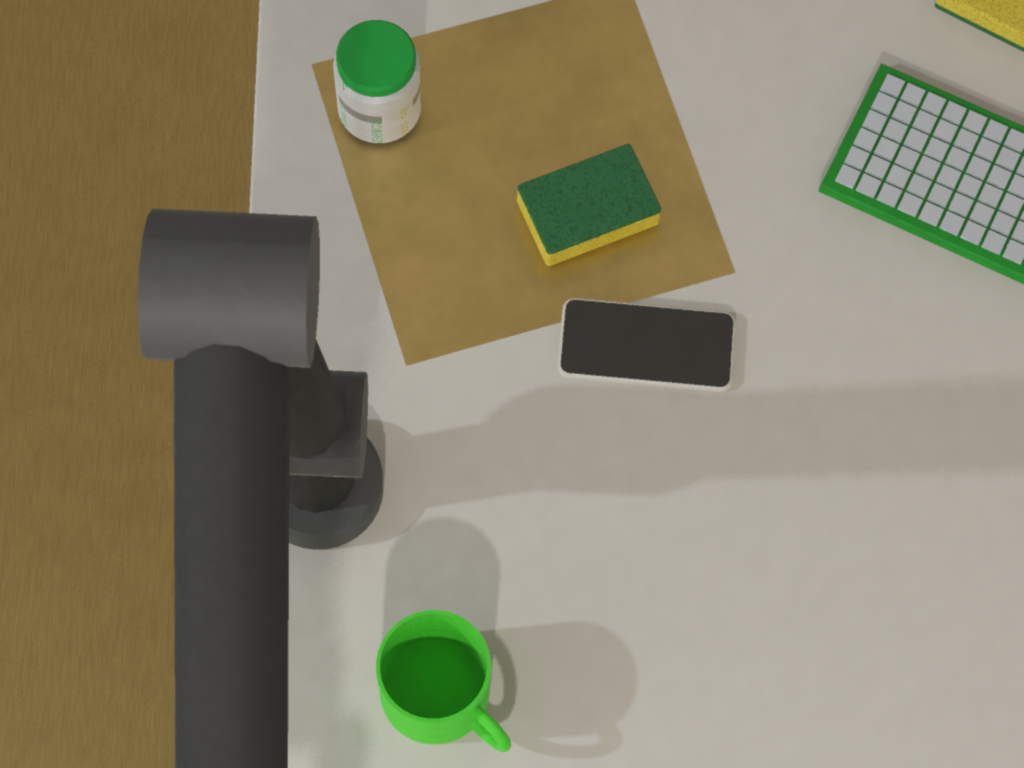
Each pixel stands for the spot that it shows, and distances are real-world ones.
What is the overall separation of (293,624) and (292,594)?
0.080 feet

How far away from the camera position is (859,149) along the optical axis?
1.976 meters

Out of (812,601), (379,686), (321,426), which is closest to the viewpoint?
(321,426)

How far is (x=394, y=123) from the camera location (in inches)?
76.86

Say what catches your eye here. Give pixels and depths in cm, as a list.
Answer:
- mug (437, 680): 182.8 cm
- sponge (588, 204): 193.8 cm

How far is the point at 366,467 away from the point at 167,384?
885mm

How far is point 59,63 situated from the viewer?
9.272 feet

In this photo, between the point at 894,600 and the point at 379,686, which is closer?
the point at 379,686

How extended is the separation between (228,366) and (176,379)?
3.4cm

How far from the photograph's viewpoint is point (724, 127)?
1999 millimetres

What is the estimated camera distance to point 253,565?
1217mm

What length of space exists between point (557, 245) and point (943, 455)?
35.7cm

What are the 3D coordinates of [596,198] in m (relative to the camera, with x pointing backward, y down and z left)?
(-1.940, -0.153, -0.070)

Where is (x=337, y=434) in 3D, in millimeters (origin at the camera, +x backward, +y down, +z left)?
(-1677, 36, 125)

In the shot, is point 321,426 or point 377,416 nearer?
point 321,426

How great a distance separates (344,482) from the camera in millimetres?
1805

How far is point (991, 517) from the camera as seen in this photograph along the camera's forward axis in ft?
6.187

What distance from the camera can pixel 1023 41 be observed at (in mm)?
2014
